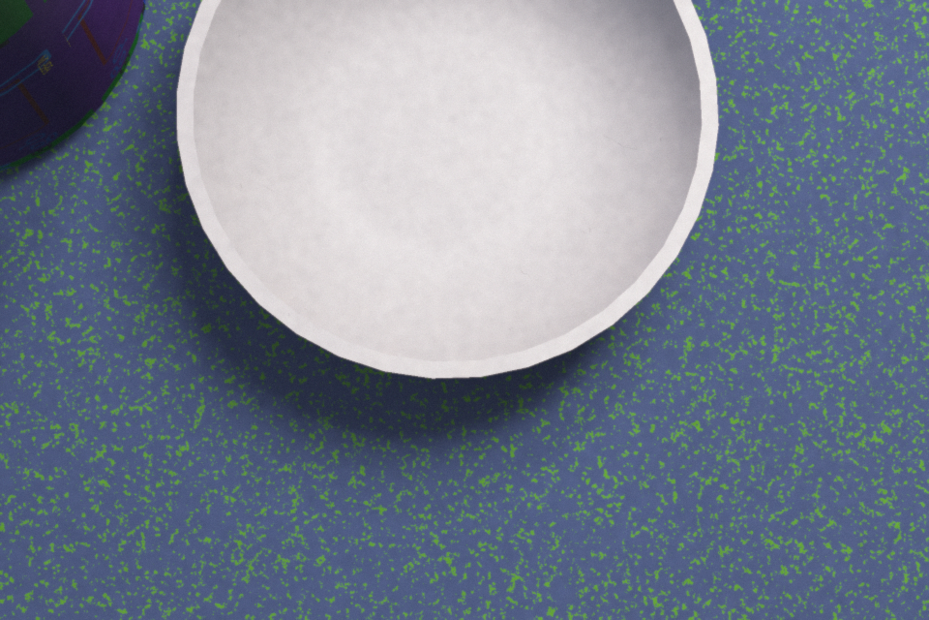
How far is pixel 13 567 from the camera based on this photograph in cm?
39.7

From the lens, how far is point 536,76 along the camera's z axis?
410 mm

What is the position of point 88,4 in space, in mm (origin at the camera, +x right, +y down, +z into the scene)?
(-65, -53, 363)

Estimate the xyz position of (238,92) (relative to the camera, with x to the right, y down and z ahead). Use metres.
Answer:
(-0.043, -0.041, 0.395)

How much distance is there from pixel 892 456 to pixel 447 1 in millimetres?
124

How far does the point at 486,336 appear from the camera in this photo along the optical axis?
15.26 inches

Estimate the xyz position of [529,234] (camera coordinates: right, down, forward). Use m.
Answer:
(0.013, -0.015, 0.405)

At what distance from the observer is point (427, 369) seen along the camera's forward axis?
37.5 cm

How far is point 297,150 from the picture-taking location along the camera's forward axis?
1.327 feet

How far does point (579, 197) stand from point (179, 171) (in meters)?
0.079

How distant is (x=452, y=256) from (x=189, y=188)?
55mm

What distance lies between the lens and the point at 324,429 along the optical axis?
0.402 meters

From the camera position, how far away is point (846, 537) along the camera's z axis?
0.401 m

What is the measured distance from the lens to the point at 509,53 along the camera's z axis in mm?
410

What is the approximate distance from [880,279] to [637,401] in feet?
0.177

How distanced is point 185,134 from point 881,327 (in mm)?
140

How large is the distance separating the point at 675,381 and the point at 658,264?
0.114ft

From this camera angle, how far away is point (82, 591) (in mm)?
396
